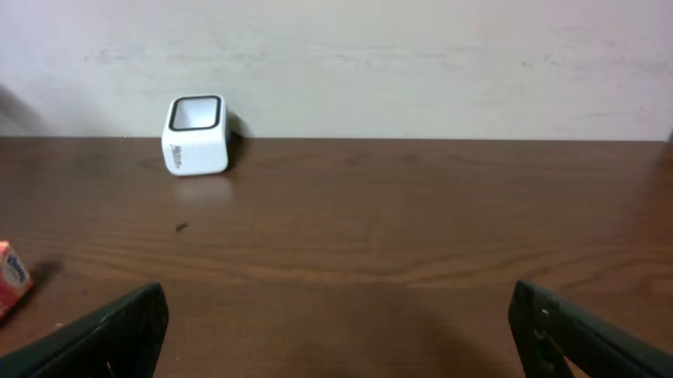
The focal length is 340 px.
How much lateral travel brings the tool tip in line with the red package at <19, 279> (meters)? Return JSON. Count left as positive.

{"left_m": 0.283}

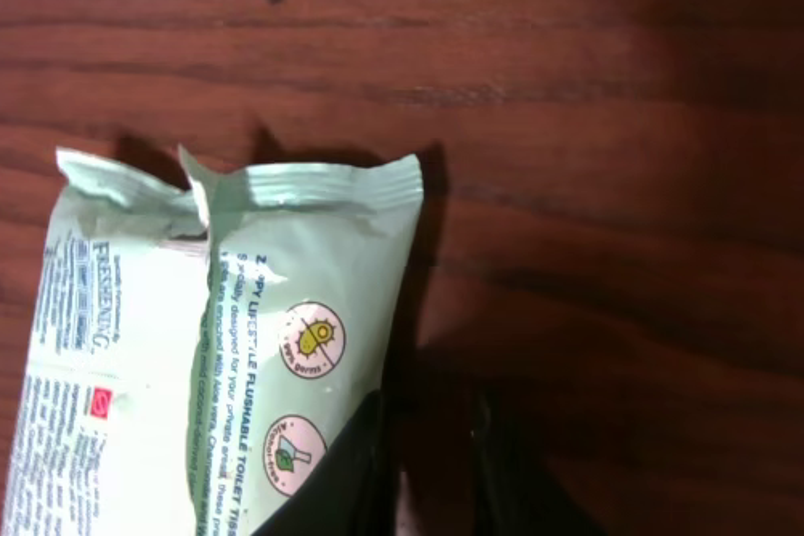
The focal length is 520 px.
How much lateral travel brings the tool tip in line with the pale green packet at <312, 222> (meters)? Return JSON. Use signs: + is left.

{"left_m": 0.019}

